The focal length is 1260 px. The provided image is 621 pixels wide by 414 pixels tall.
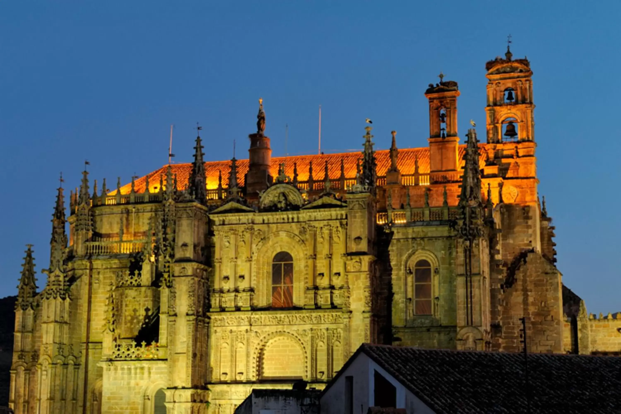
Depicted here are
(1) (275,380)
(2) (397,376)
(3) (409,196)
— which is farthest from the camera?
(3) (409,196)

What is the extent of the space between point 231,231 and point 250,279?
2730 millimetres

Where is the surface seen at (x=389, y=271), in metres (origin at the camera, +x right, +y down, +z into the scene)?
(3.93, 3.21, 63.00)

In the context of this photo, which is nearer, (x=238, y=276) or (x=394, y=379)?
(x=394, y=379)

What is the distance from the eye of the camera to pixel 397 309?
6262 cm

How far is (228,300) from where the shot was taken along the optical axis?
2520 inches

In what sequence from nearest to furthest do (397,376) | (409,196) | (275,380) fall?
(397,376), (275,380), (409,196)

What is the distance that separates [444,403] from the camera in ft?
146

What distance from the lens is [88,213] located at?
74.4 meters

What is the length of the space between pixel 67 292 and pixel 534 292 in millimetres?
26291

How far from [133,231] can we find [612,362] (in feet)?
109

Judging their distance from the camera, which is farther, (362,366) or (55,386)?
(55,386)

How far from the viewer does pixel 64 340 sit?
6900cm

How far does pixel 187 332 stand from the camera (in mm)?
63000

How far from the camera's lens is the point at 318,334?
203ft

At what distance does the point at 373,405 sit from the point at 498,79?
121ft

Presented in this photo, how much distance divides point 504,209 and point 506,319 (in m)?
7.68

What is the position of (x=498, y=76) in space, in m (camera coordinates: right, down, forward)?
(11.69, -8.11, 78.25)

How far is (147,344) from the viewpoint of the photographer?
65188mm

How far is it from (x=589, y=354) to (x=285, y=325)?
22779 millimetres

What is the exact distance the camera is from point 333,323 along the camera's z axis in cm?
6184

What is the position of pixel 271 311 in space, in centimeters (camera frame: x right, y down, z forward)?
(-197, 521, 6291)
